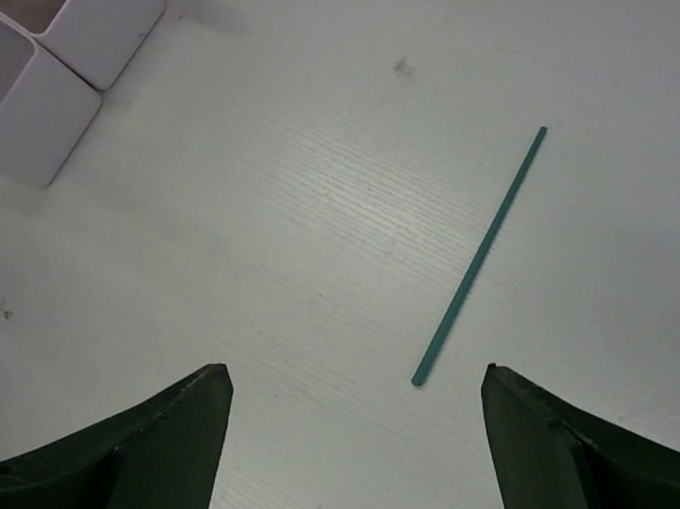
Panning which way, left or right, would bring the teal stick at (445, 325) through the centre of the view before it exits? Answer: Right.
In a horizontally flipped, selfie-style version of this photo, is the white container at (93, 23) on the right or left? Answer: Right.
